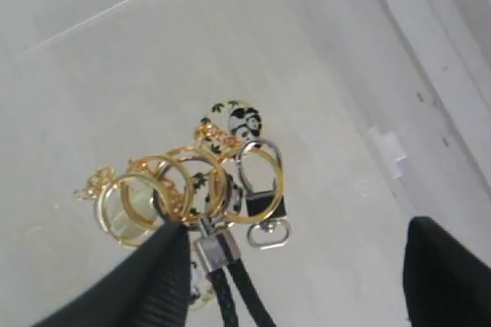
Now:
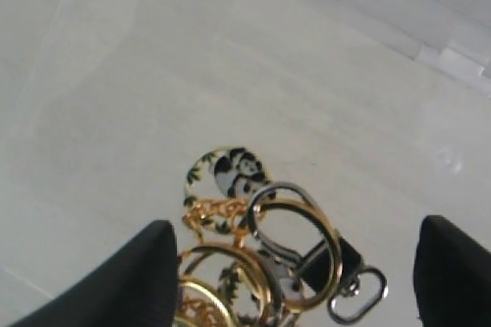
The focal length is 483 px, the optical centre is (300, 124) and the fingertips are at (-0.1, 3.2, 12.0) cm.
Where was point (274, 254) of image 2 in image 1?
[239, 180]
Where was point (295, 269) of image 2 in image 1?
[245, 196]
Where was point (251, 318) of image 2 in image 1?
[197, 211]
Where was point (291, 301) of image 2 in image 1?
[231, 214]
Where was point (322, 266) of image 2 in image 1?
[261, 203]
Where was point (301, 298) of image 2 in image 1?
[237, 215]
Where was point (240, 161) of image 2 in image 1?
[250, 117]
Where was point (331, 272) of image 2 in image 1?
[265, 210]
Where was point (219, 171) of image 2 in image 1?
[234, 115]
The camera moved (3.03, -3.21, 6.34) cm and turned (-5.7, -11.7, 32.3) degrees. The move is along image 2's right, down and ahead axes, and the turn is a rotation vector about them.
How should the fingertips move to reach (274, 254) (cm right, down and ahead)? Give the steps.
In image 1: (239, 180)
Lens distortion: small
With the camera's turn undone = (239, 180) rotated by (5.7, 11.7, -32.3) degrees = (359, 131)
Disparity in y = 131 - 254 = -123 px
Pixels from centre = 131 - 124 = 7 px
Depth = (focal length * move down - pixels from centre * move ahead) / disparity = (483 * (-3.21) - 7 * 6.34) / (-123) = (-1550.43 - 44.38) / (-123) = -1594.81 / (-123) = 13.0 cm
Right of the camera = (x - centre x) * depth / focal length = (274 - 300) * 13.0 / 483 = -0.7 cm
Down from the camera = (y - centre y) * depth / focal length = (254 - 124) * 13.0 / 483 = 3.5 cm
From the fingertips = (right, down, depth) - fingertips = (-0.7, 3.5, 13.0) - (-0.1, 3.2, 12.0) = (-0.6, 0.3, 1.0) cm
Between the fingers? maybe
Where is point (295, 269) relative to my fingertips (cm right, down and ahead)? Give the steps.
In image 1: (245, 196)
Lens distortion: small
With the camera's turn undone = (245, 196) rotated by (5.7, 11.7, -32.3) degrees = (373, 141)
Disparity in y = 141 - 269 = -128 px
Pixels from centre = 141 - 124 = 17 px
Depth = (focal length * move down - pixels from centre * move ahead) / disparity = (483 * (-3.21) - 17 * 6.34) / (-128) = (-1550.43 - 107.78) / (-128) = -1658.21 / (-128) = 13.0 cm
Right of the camera = (x - centre x) * depth / focal length = (295 - 300) * 13.0 / 483 = -0.1 cm
Down from the camera = (y - centre y) * depth / focal length = (269 - 124) * 13.0 / 483 = 3.9 cm
From the fingertips = (right, down, depth) - fingertips = (-0.1, 3.9, 13.0) - (-0.1, 3.2, 12.0) = (0.0, 0.7, 1.0) cm
Between the fingers? maybe
